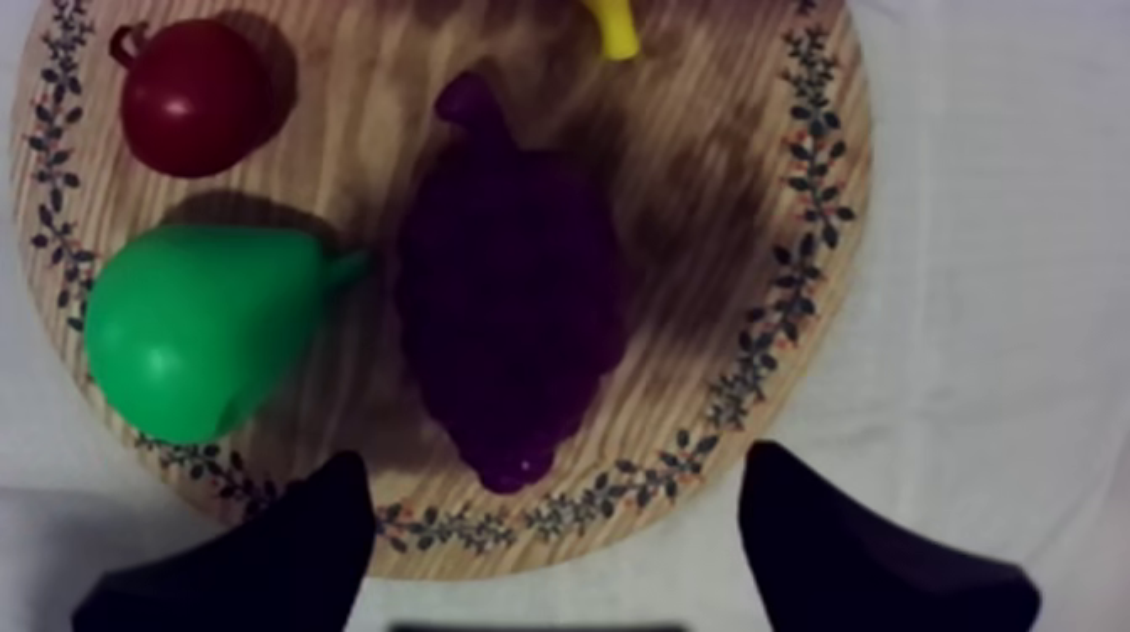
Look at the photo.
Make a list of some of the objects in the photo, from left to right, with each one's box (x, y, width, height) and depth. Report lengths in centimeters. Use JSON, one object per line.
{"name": "round wooden board", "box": [12, 0, 859, 580], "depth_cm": 20.6}
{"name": "green toy pear", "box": [84, 225, 283, 219], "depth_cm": 14.5}
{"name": "red toy apple", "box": [111, 20, 163, 158], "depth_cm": 14.2}
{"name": "purple toy grapes", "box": [397, 74, 230, 420], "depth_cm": 16.3}

